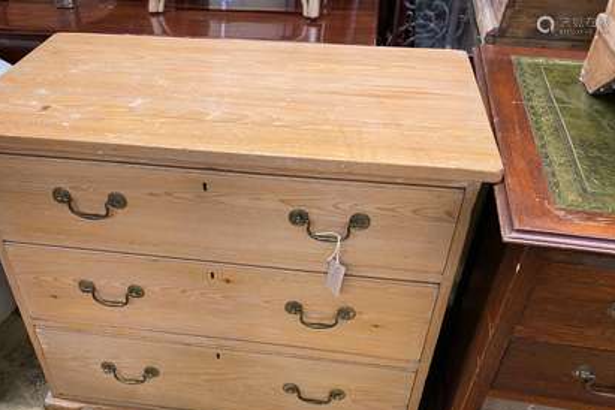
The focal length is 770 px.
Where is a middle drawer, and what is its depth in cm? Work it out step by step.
Location: (225, 301)
Edge pixels: (15, 277), (428, 322)
Apparent size = √((428 - 15)² + (322 - 277)²) = 415 px
True size ≈ 86.5 cm
Depth = focal length · true size / apparent size = 770 · 86.5 / 415 = 160.5 cm
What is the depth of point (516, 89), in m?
1.531
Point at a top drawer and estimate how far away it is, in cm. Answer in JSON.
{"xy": [220, 216], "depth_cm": 146.4}
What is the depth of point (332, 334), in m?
1.612
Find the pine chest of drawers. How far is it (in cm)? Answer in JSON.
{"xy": [234, 223], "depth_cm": 146.9}
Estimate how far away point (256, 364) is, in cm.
172.5
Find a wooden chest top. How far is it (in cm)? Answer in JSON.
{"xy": [241, 109], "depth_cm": 145.9}
